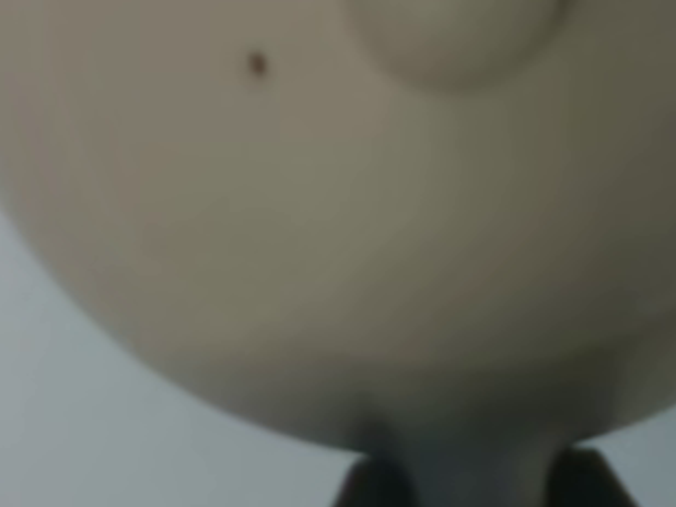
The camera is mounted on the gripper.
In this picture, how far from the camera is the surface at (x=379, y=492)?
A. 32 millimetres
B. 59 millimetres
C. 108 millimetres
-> C. 108 millimetres
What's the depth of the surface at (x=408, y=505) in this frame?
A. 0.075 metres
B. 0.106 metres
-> B. 0.106 metres
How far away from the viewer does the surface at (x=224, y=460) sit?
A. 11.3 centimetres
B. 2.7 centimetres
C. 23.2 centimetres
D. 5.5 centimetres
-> C. 23.2 centimetres
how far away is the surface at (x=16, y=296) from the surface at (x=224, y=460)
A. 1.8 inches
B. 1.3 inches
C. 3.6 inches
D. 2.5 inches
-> A. 1.8 inches
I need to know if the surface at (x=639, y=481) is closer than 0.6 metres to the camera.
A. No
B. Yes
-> B. Yes
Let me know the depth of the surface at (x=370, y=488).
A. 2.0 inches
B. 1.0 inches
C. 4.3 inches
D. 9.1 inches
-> C. 4.3 inches
